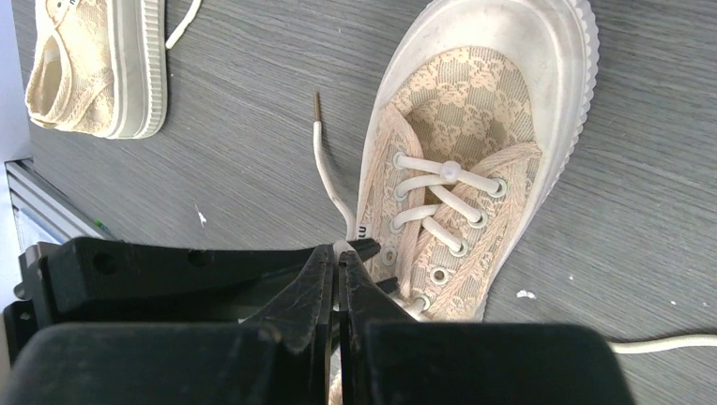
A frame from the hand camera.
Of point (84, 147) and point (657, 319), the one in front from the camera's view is point (657, 319).
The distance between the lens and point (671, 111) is 18.2 cm.
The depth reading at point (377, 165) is 20.8 cm.
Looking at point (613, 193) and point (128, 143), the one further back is point (128, 143).
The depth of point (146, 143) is 38.3 cm.
